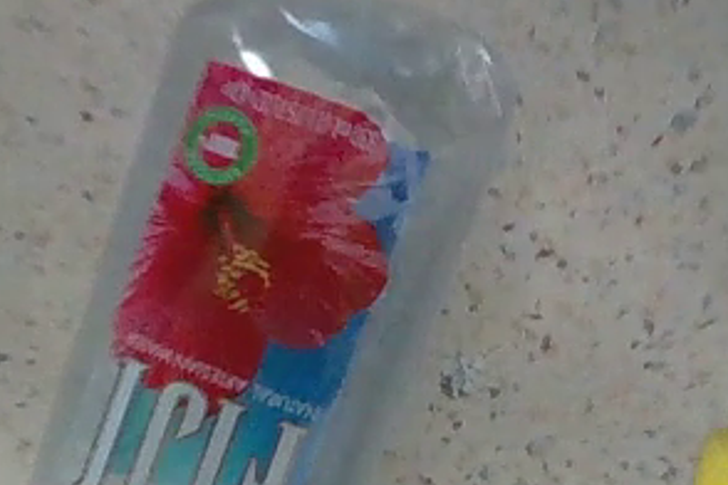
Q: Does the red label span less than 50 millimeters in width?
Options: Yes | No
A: Yes
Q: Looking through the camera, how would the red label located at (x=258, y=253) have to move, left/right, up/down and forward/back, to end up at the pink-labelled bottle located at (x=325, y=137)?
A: 11 millimeters right, 19 millimeters up, 0 millimeters forward
